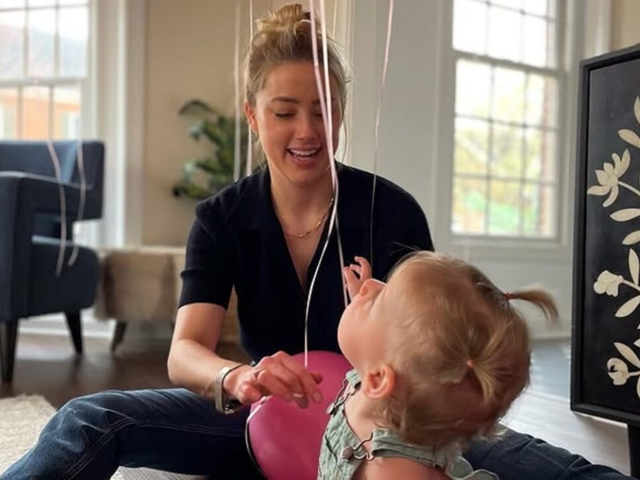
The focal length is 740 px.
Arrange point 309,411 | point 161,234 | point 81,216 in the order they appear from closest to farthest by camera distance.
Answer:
point 309,411 → point 81,216 → point 161,234

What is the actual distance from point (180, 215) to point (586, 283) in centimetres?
198

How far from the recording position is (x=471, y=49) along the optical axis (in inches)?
117

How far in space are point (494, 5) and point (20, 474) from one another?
2681 millimetres

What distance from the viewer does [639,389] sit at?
45.4 inches

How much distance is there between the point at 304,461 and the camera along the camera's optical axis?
0.91 m

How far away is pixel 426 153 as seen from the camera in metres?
1.89

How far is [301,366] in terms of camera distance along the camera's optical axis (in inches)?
29.5

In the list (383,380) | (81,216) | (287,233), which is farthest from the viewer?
(81,216)

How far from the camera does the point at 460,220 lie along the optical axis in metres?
3.09

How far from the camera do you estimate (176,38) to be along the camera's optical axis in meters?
2.82

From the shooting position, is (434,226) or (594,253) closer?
(594,253)

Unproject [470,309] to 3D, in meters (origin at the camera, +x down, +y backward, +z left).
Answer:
(0.06, -0.70, -0.14)

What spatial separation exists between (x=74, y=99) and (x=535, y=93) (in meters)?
1.97

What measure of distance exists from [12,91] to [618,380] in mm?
2733

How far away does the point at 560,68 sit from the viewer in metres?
3.26

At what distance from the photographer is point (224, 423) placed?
1062 millimetres

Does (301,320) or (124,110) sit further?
(124,110)

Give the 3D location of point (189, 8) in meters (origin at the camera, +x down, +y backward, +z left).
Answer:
(-0.85, -2.72, 0.48)

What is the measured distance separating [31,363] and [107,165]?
0.97 meters

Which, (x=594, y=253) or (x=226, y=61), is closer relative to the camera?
(x=594, y=253)

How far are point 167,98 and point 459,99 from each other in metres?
1.16

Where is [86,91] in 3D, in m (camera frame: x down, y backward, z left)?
(-0.61, -3.03, 0.96)
